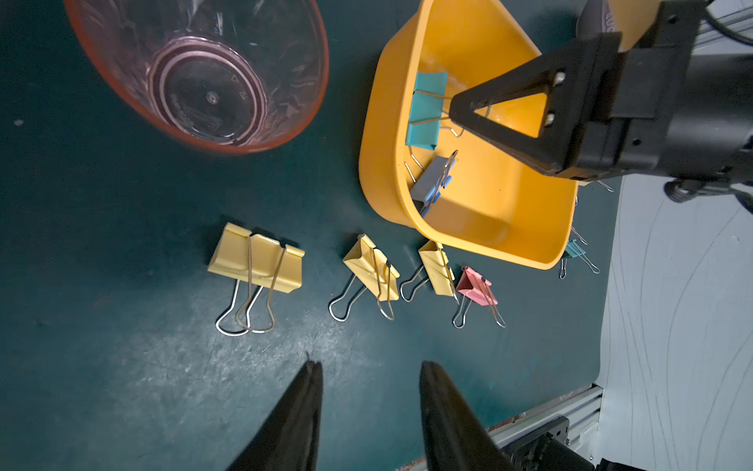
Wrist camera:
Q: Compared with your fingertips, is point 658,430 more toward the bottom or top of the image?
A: bottom
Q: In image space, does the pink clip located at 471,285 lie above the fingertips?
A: yes
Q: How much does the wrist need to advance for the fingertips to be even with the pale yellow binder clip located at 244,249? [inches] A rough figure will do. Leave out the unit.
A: 3
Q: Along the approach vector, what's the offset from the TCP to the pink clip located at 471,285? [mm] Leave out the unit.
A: 162
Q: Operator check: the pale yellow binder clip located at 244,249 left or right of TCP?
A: left
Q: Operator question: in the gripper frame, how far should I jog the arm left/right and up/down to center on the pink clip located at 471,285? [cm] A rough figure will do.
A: right: 11, then down: 9
